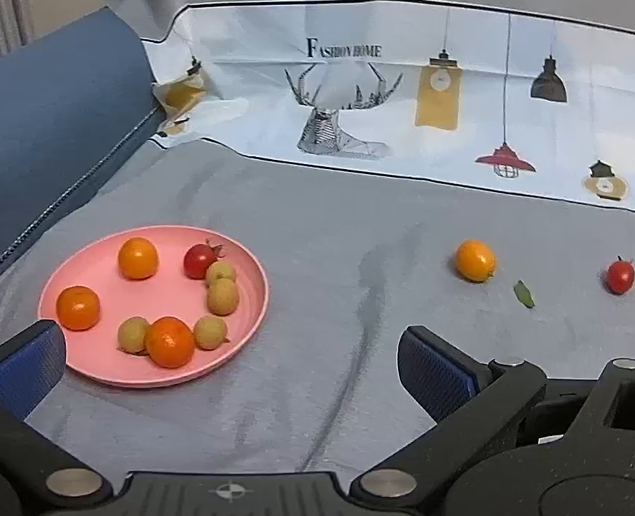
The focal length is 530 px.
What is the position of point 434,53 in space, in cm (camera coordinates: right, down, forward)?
(17.3, -28.4, 70.9)

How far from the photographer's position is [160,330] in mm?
397

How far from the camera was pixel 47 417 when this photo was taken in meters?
0.358

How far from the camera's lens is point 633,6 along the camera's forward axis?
25.00 inches

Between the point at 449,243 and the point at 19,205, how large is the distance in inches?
17.38

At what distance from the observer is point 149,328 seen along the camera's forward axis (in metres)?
0.406

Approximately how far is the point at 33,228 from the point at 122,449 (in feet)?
0.902

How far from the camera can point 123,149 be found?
660 mm

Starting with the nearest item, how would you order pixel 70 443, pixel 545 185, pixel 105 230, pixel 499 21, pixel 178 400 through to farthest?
1. pixel 70 443
2. pixel 178 400
3. pixel 105 230
4. pixel 545 185
5. pixel 499 21

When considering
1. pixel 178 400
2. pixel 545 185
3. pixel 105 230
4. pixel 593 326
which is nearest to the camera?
pixel 178 400

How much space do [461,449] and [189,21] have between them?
0.773m

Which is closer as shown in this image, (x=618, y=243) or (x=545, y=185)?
(x=618, y=243)

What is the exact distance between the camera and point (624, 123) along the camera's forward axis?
2.246ft

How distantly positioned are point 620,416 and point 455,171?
596 mm

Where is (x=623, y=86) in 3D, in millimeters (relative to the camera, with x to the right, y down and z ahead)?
(478, -241, 691)

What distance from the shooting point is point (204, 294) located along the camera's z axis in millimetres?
478

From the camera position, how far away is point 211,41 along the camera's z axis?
0.753 m

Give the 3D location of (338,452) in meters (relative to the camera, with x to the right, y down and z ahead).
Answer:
(0.017, 0.133, 0.350)

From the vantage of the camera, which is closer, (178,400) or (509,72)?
(178,400)

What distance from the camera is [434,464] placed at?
67 millimetres

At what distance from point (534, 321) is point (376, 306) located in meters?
0.146

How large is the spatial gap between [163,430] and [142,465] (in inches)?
1.32
